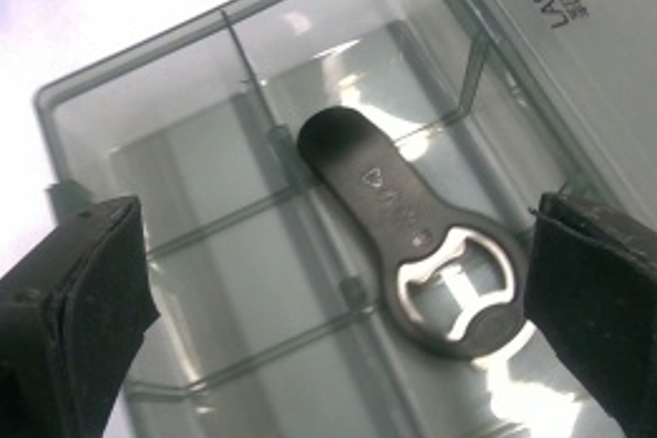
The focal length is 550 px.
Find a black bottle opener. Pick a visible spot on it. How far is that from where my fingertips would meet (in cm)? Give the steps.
Where the fingertips would meet: pixel (341, 273), depth: about 11.2 cm
Black bottle opener: pixel (419, 230), depth: about 17.4 cm
Forward = object depth - fingertip depth = 17.4 - 11.2 = 6.2 cm
Right of the fingertips: about 3.0 cm
Down from the fingertips: about -1.0 cm
Distance = sqrt(forward^2 + right^2 + down^2) = sqrt(6.2^2 + 3.0^2 + (-1.0)^2) = 7.0 cm
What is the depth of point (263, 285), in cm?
18.2
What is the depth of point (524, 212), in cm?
17.5
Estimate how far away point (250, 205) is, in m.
0.191
